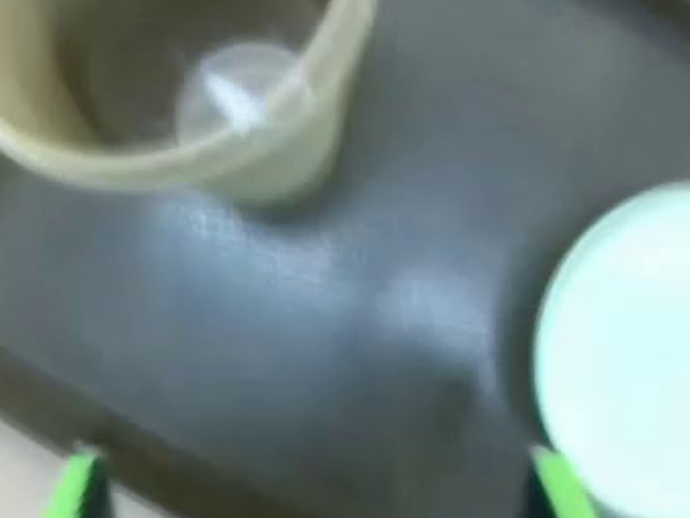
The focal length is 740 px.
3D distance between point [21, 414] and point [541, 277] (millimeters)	214
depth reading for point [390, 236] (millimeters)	290
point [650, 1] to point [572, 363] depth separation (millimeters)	49
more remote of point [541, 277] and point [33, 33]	point [541, 277]
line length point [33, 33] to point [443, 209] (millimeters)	171
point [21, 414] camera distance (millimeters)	274
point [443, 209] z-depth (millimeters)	290
